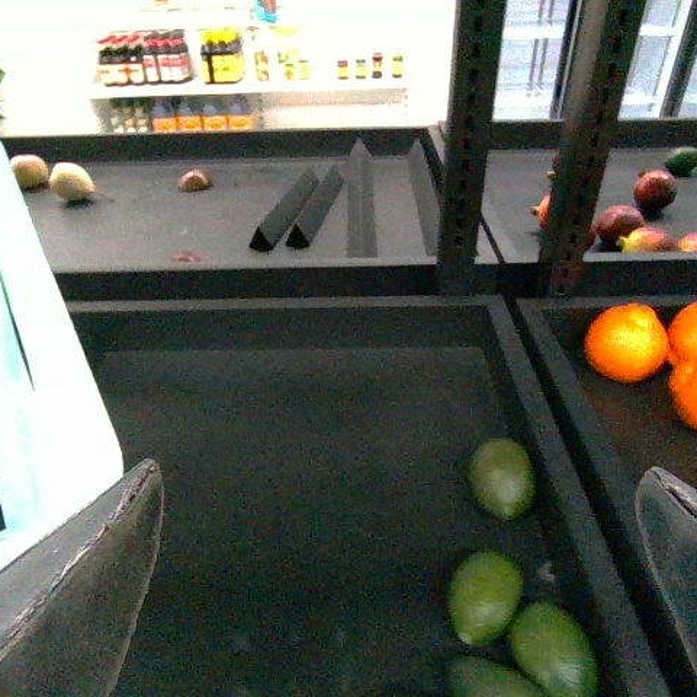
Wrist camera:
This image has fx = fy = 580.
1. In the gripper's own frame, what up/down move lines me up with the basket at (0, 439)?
18.4 cm down
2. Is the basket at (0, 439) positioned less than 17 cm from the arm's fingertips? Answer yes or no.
No
